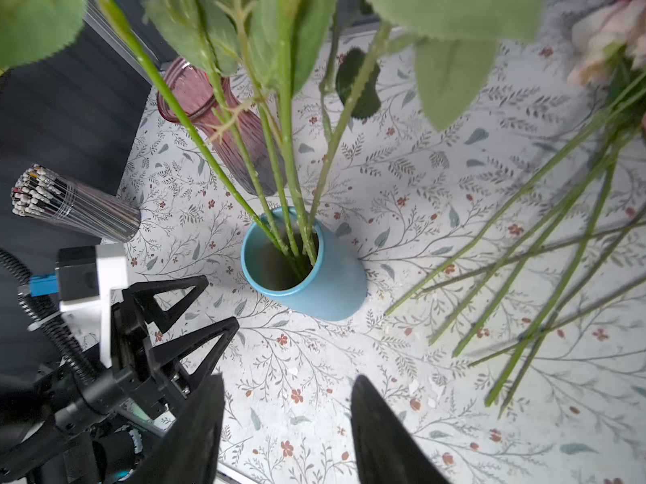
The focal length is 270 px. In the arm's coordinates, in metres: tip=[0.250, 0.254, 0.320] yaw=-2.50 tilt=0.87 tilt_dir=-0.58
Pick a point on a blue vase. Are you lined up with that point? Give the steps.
Blue vase: pixel (330, 295)
Going straight down, the gripper lands at: (375, 354)
Error right in the image ≈ -0.024 m
Error up in the image ≈ 0.054 m
Image right, in the arm's axes = (cos(yaw), sin(yaw)) = (cos(-2.50), sin(-2.50)) = (-0.801, -0.598)
Image up, in the arm's axes = (-sin(yaw), cos(yaw)) = (0.598, -0.801)
Move = error right × image right + error up × image up = -0.024 × (-0.801, -0.598) + 0.054 × (0.598, -0.801) = (0.052, -0.029) m
Target = tip + move = (0.250, 0.254) + (0.052, -0.029) = (0.302, 0.225) m
Length of the move = √(0.052² + (-0.029)²) = 0.060 m
Lined up (within 0.02 m)? 0.060 ≥ 0.02, so no
